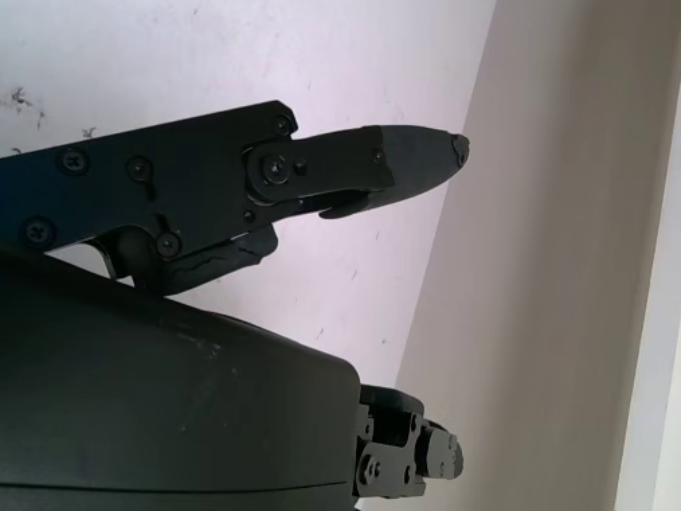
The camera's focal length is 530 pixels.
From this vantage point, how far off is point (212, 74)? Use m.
0.269

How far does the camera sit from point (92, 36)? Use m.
0.203

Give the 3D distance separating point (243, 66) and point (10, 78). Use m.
0.134

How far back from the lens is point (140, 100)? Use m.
0.230

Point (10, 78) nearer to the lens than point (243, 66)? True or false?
true

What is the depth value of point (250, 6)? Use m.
0.285

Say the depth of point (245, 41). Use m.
0.287

